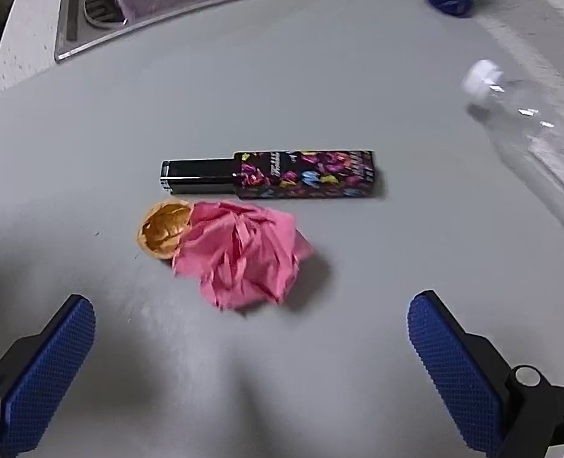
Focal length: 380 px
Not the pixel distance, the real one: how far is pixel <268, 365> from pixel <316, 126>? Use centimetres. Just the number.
15.6
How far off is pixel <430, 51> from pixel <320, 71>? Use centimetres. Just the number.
10.5
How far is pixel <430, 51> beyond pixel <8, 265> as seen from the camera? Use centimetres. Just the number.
7.3
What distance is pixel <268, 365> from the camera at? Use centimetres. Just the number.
18.6
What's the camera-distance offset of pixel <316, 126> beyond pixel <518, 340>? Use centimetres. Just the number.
6.4
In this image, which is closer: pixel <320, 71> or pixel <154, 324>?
pixel <154, 324>
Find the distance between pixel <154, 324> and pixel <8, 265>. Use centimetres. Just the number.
12.0
